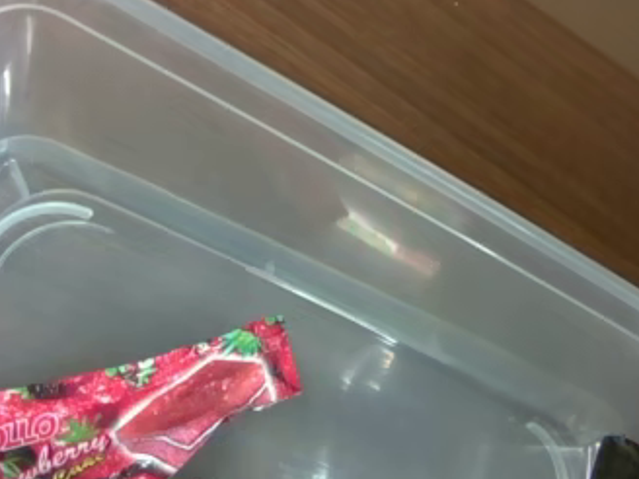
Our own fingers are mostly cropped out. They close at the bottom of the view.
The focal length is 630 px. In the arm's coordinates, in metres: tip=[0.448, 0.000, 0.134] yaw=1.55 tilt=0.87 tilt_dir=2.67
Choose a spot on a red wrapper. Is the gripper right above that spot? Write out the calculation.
Red wrapper: pixel (86, 437)
Going straight down, the gripper lands at: (117, 454)
Error right in the image ≈ -0.009 m
Error up in the image ≈ 0.005 m
Image right, in the arm's axes = (cos(yaw), sin(yaw)) = (cos(1.55), sin(1.55)) = (0.021, 1.000)
Image up, in the arm's axes = (-sin(yaw), cos(yaw)) = (-1.000, 0.021)
Move = error right × image right + error up × image up = -0.009 × (0.021, 1.000) + 0.005 × (-1.000, 0.021) = (-0.005, -0.009) m
Target = tip + move = (0.448, 0.000) + (-0.005, -0.009) = (0.443, -0.009) m
Distance to move = √((-0.005)² + (-0.009)²) = 0.010 m
Lined up (within 0.02 m)? 0.010 < 0.02, so yes
